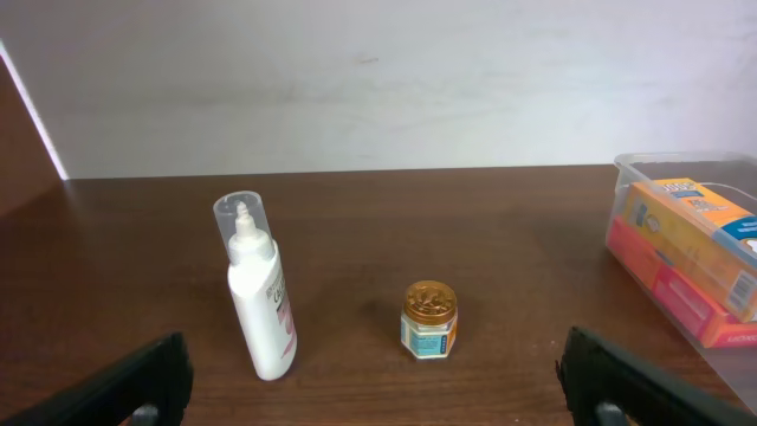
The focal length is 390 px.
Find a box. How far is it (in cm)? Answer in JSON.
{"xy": [699, 256], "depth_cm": 29.4}
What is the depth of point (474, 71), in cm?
54.8
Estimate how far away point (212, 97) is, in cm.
57.3
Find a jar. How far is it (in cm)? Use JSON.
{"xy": [428, 320], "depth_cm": 27.8}
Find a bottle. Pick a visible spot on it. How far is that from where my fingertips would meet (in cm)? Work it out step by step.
Where the fingertips would meet: pixel (376, 349), depth ≈ 9.5 cm
Bottle: pixel (263, 301), depth ≈ 24.6 cm
Ahead = object depth - fingertip depth = 24.6 - 9.5 = 15.1 cm
Right of the fingertips ≈ -7.4 cm
Down from the fingertips ≈ 2.2 cm
Straight-line distance = √(ahead² + right² + down²) = √(15.1² + (-7.4)² + 2.2²) = 17.0 cm
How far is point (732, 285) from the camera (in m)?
0.267
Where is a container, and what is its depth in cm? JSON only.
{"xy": [674, 160], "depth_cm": 37.9}
